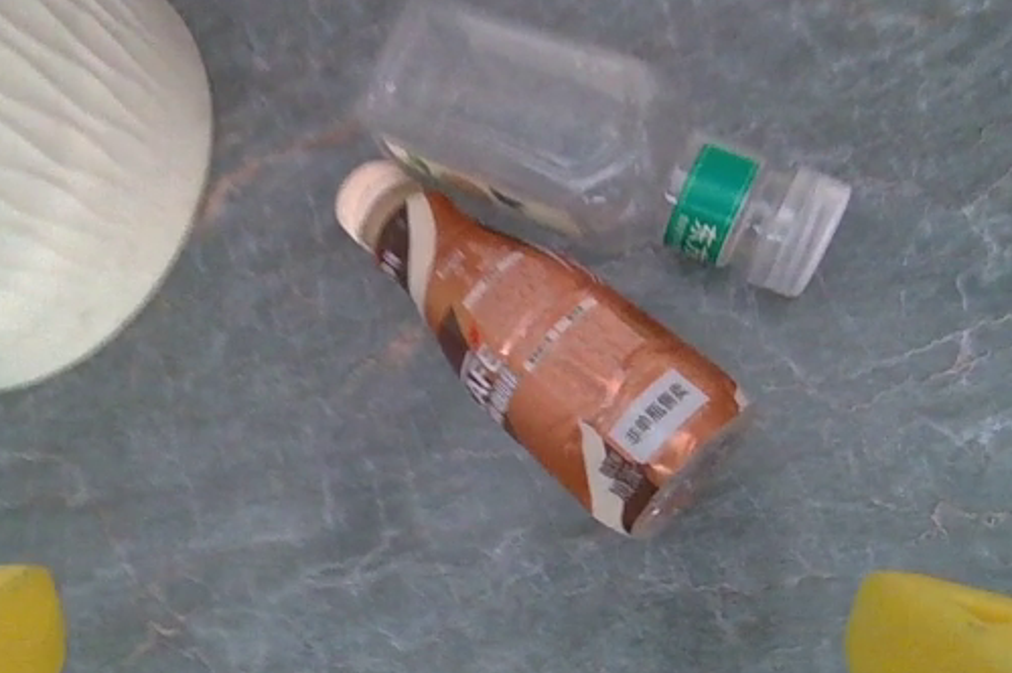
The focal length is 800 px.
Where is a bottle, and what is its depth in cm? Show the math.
Location: (562, 130)
Edges: (379, 55), (828, 243)
Size in the image = √((828 − 379)² + (243 − 55)²) = 487 px
True size ≈ 16.1 cm
Distance from the camera = focal length × true size / size in the image = 800 × 16.1 / 487 = 26.4 cm
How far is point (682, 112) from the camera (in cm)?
30.3
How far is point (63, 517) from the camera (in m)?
0.337
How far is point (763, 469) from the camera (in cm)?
26.9
